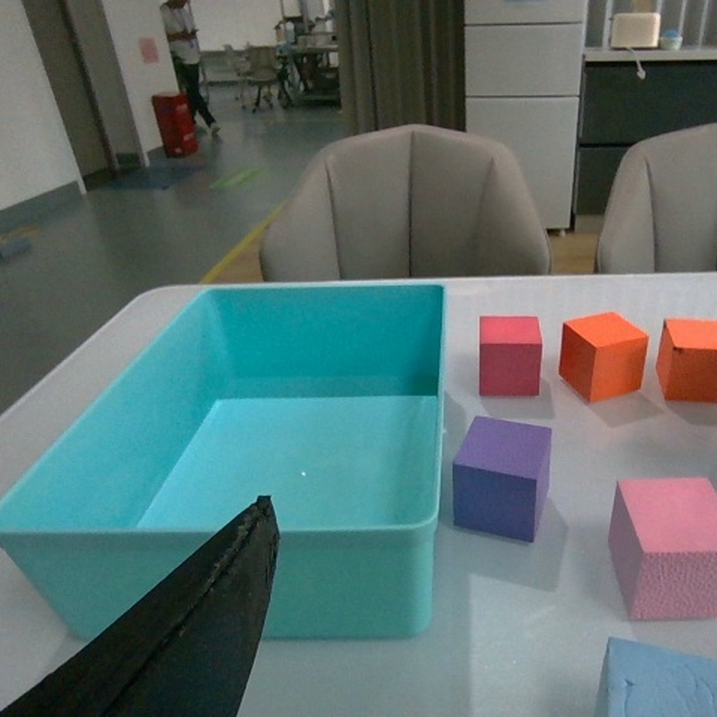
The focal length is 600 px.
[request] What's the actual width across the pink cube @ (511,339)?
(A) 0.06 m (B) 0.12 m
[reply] A
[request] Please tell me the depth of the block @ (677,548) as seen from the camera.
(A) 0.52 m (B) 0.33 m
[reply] B
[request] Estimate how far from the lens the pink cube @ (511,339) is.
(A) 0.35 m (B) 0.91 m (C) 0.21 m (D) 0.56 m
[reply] D
